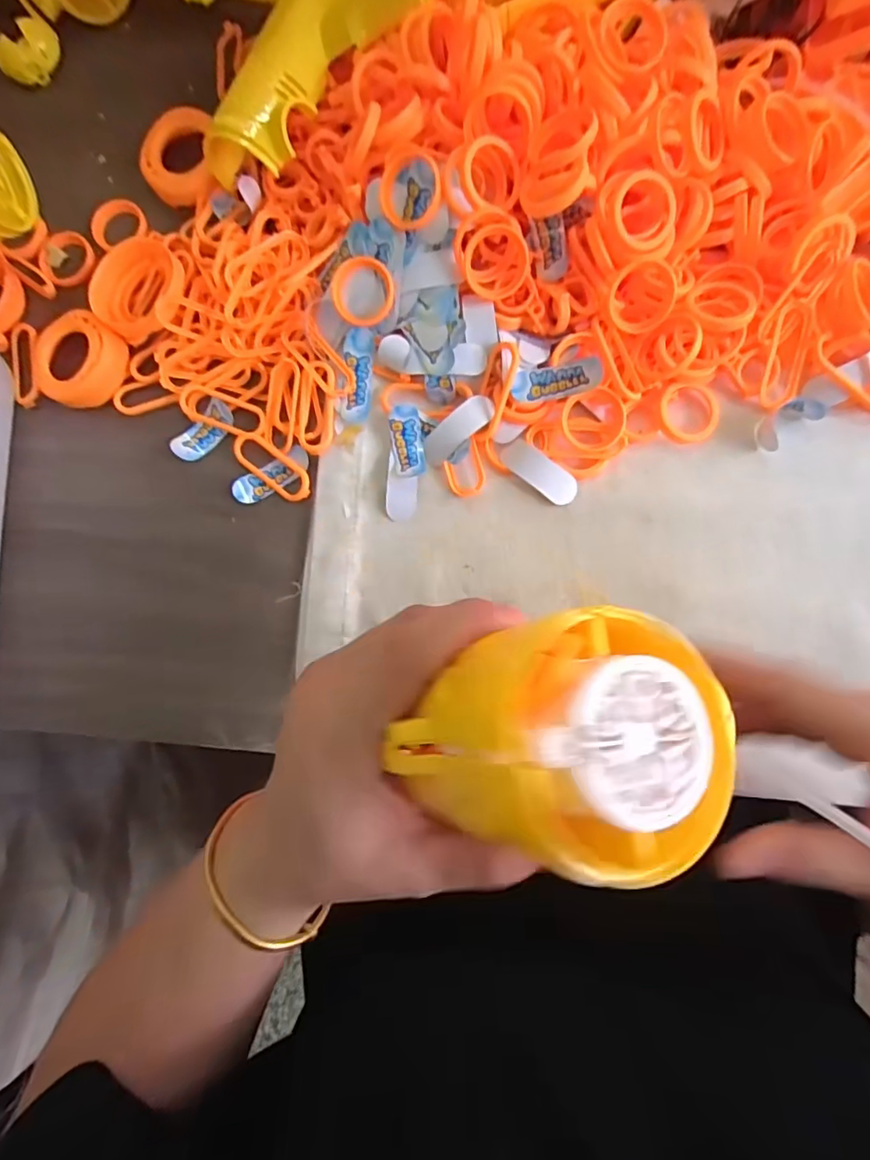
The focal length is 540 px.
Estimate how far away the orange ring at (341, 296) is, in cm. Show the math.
Edges: (362, 256), (362, 327)
Real size: about 4.0 cm
Apparent size = 327 - 256 = 71 px
Depth = focal length * real size / apparent size = 540 * 4.0 / 71 = 30.4 cm
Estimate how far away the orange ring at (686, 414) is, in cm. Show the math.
Edges: (660, 414), (720, 414)
Real size: about 3.3 cm
Apparent size = 720 - 660 = 60 px
Depth = focal length * real size / apparent size = 540 * 3.3 / 60 = 29.7 cm
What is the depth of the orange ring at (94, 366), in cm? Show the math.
Edges: (80, 309), (80, 409)
Real size: about 6.1 cm
Apparent size = 409 - 309 = 100 px
Depth = focal length * real size / apparent size = 540 * 6.1 / 100 = 32.9 cm
